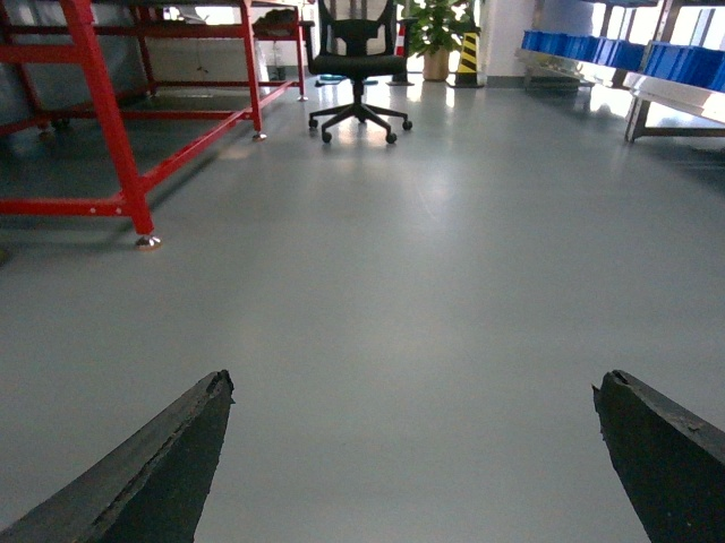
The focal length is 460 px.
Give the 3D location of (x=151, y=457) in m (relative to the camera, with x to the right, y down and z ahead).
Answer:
(-0.036, 0.029, 0.074)

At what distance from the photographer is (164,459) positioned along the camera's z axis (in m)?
0.077

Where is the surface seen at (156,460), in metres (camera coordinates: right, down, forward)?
(-0.035, 0.030, 0.075)

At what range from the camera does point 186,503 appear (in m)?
0.083

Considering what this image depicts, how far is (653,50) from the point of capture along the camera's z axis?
7.611ft

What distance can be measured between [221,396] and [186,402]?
0.035 feet

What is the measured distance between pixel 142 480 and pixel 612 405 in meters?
0.089

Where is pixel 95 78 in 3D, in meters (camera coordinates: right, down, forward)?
(-0.718, -0.535, 1.186)

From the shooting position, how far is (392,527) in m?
0.679

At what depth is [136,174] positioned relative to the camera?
4.476 feet

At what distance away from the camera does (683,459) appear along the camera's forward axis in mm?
74

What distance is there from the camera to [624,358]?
1.008 meters

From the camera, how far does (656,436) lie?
0.079 meters

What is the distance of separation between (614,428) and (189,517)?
85 millimetres

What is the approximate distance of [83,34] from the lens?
1124 millimetres
